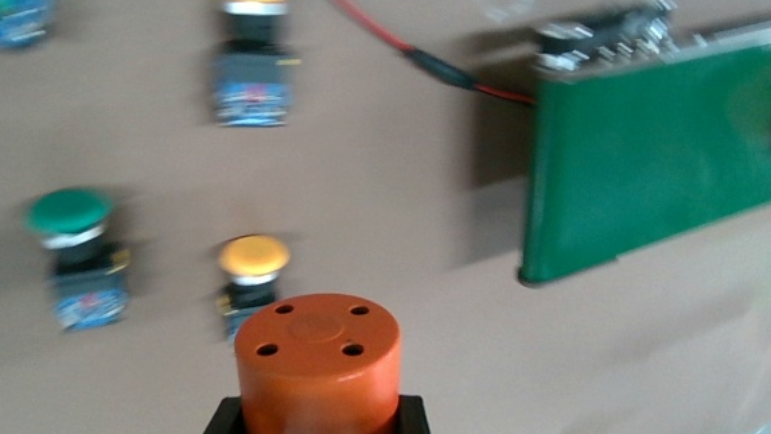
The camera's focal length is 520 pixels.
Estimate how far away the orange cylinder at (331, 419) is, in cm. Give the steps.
Actual size ≈ 4.1 cm
Edge pixels: (244, 419), (394, 419)
Size in the image = 394 - 244 = 150 px
Depth = focal length * actual size / size in the image = 520 * 4.1 / 150 = 14.2 cm
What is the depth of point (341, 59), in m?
0.319
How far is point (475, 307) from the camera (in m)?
0.471
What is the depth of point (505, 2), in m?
0.341
